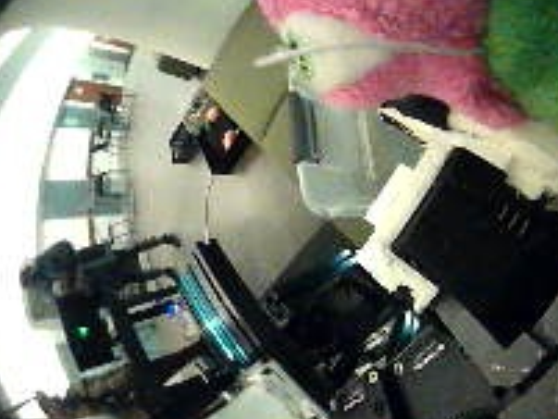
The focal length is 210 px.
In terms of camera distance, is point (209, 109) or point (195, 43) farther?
point (209, 109)

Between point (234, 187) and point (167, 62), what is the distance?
150.8cm

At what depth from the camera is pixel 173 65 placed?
1753 millimetres

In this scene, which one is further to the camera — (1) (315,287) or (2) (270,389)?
(1) (315,287)

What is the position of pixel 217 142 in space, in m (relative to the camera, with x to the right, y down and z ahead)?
(-0.466, -0.486, 1.532)

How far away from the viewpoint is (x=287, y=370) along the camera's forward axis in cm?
27.3

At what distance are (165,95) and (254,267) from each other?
2.862 metres

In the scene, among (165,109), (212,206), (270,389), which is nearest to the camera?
(270,389)

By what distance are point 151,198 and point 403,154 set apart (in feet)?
11.120

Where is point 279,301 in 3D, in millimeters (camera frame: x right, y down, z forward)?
(-4, 149, 330)

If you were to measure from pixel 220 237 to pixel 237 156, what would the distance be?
0.675 metres

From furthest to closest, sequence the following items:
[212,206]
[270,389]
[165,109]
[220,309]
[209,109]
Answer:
1. [165,109]
2. [212,206]
3. [209,109]
4. [220,309]
5. [270,389]

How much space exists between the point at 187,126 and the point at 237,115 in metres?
1.180

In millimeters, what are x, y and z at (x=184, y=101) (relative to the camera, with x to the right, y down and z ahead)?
(-1144, -1221, 2226)

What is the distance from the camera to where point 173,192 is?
92.79 inches

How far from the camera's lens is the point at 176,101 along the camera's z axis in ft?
7.889

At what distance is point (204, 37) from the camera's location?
996 millimetres

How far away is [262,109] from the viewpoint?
66.0 centimetres

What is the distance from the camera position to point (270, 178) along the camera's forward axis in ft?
4.346

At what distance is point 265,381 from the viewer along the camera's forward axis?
0.941 ft

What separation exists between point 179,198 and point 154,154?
3.934 ft

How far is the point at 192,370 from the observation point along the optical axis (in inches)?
86.66

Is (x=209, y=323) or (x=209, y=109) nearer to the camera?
(x=209, y=323)
